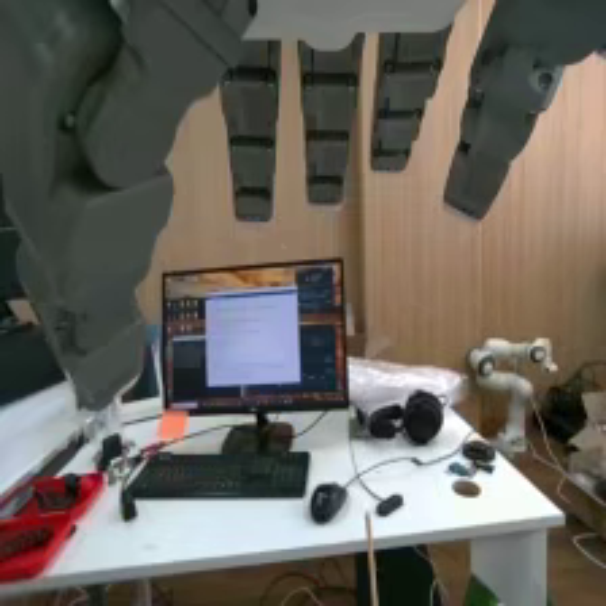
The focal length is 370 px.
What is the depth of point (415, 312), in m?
2.537
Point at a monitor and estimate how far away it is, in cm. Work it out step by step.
Location: (261, 339)
Endpoints: (162, 359), (343, 352)
Apparent span = sqrt((343 - 162)^2 + (359 - 352)^2) = 181 px
Real span ≈ 52.1 cm
Depth = focal length * real span / apparent span = 370 * 52.1 / 181 = 106.5 cm
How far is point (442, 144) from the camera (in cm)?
249.2
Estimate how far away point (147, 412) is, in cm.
132.7
